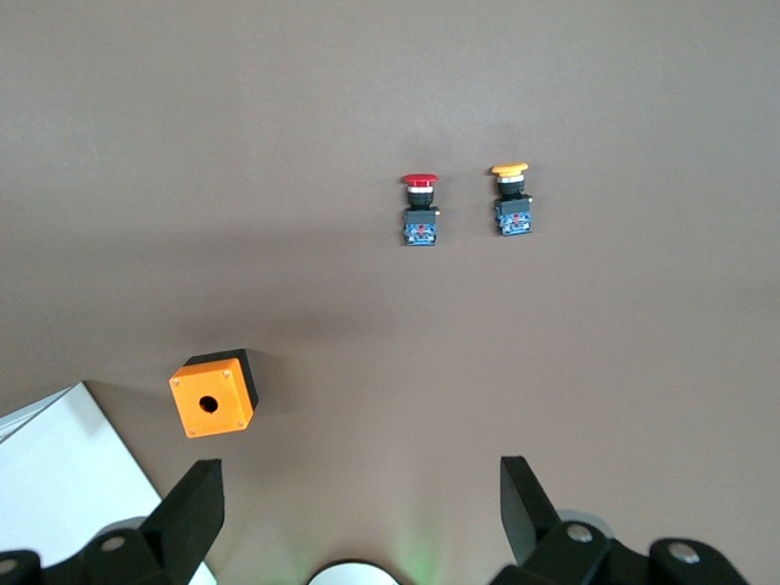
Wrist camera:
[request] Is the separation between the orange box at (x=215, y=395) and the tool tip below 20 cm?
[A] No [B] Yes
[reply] [A] No
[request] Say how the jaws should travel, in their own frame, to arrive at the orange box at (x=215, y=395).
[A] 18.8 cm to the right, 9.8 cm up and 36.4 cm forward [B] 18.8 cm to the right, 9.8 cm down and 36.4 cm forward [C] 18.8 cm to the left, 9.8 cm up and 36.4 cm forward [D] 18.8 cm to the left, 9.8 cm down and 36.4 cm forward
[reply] [D] 18.8 cm to the left, 9.8 cm down and 36.4 cm forward
